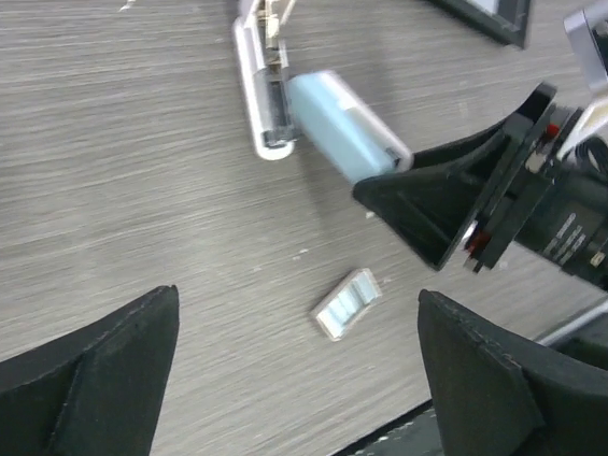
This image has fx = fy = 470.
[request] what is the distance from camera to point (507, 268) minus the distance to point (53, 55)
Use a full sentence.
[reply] The difference in camera distance, point (507, 268) minus point (53, 55), is 21.1 centimeters.
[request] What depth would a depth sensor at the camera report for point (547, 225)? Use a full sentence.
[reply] Point (547, 225) appears at a camera distance of 25.0 centimeters.
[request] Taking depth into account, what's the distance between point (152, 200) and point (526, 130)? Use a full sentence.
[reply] Point (526, 130) lies at a distance from point (152, 200) of about 23.1 centimeters.
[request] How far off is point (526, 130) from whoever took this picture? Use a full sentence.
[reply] The camera sees point (526, 130) at a depth of 22.7 centimeters.
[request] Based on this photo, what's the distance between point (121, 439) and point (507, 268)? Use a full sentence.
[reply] distance from point (121, 439) to point (507, 268) is roughly 47.4 centimeters
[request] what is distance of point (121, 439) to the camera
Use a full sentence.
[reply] The camera is separated from point (121, 439) by 10.0 centimeters.
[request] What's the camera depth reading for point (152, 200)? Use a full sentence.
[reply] The distance from the camera to point (152, 200) is 31.5 centimeters.
